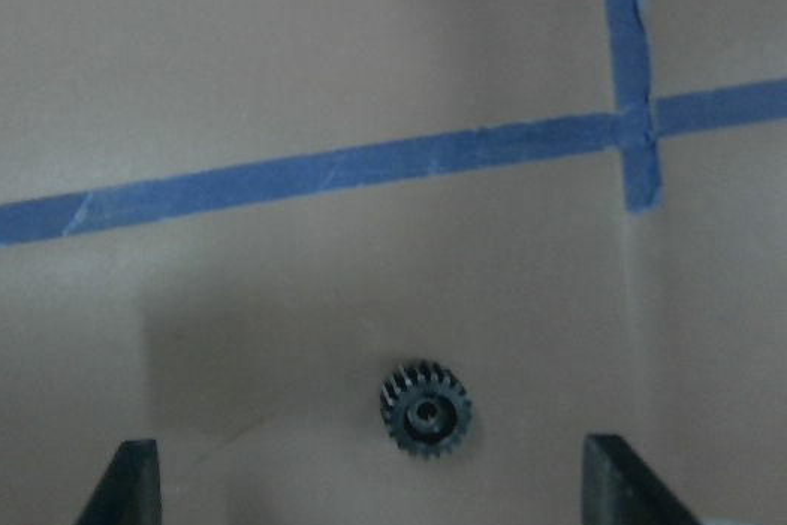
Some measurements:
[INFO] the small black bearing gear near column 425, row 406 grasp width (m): 0.022
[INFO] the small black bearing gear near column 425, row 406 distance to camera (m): 0.176
